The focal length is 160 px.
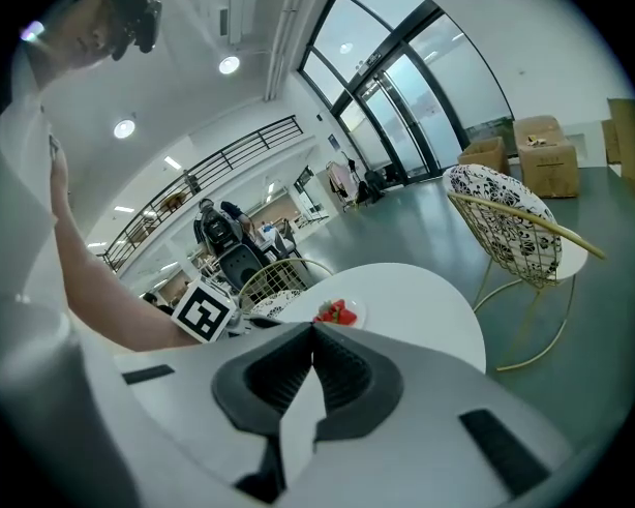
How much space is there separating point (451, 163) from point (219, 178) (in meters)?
5.34

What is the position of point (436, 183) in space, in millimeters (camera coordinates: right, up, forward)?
(2274, 1316, 2383)

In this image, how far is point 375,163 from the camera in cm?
358.3

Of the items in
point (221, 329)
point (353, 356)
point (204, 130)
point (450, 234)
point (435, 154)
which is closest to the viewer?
point (353, 356)

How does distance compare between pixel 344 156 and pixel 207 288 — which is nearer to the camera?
pixel 207 288

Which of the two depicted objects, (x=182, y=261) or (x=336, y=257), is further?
(x=182, y=261)

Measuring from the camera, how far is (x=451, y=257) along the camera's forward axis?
116.2cm

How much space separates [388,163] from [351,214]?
161.6cm

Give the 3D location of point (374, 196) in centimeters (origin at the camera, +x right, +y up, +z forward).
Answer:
(142.9, 143.1, 360.3)

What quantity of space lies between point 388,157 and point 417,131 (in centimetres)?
97.5

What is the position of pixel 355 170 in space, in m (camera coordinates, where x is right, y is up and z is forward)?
(0.962, 2.117, 3.597)

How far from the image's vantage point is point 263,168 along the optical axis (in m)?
3.95

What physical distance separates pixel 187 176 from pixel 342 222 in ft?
15.17

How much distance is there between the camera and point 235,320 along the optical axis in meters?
0.20

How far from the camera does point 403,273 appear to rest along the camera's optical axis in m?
0.33

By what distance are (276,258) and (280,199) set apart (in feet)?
14.05

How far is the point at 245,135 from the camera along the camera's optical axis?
3.71 m

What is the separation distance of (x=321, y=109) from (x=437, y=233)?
166.95 inches

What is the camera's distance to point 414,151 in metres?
2.55

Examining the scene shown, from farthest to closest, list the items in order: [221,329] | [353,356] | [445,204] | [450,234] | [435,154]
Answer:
[435,154], [445,204], [450,234], [221,329], [353,356]

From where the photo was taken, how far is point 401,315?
9.68 inches

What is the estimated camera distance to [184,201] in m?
3.56

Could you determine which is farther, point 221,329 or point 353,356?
point 221,329
